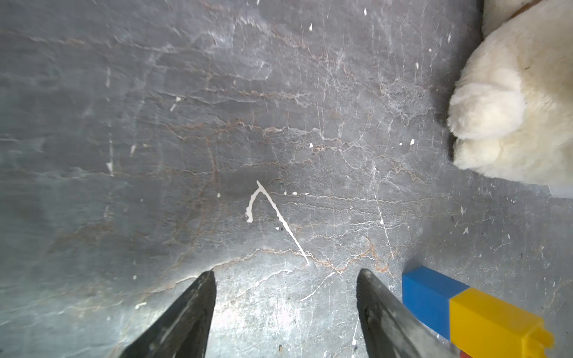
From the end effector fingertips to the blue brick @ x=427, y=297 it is 14.8cm.
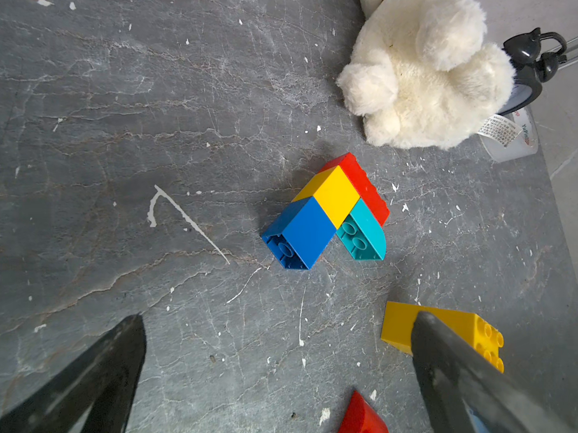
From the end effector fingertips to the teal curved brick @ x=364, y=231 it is 14.6cm.
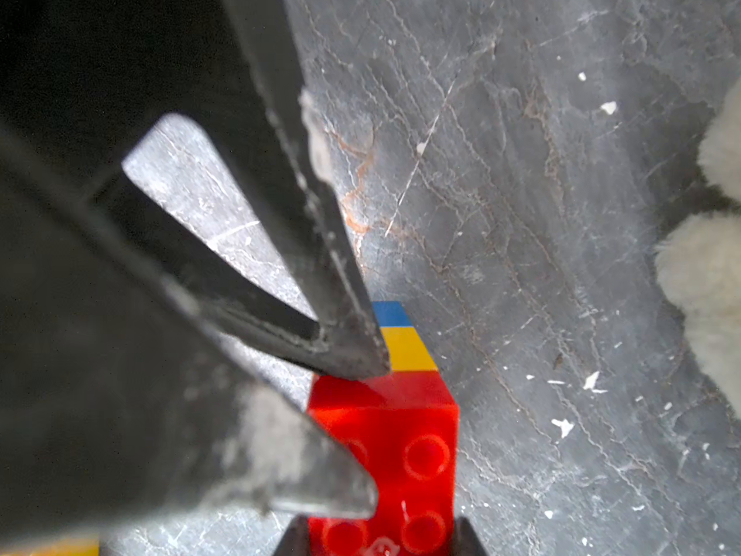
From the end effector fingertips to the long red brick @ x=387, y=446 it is 3.2cm.
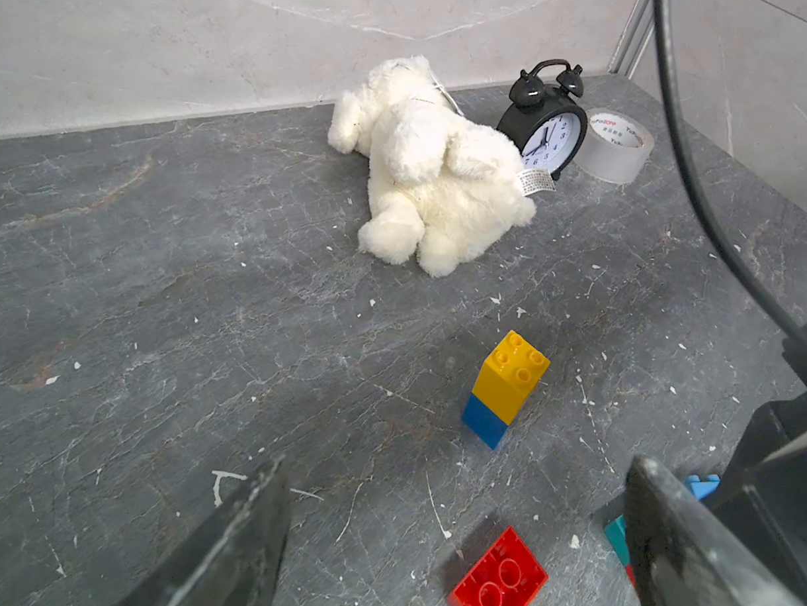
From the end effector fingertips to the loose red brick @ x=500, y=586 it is 20.7cm.
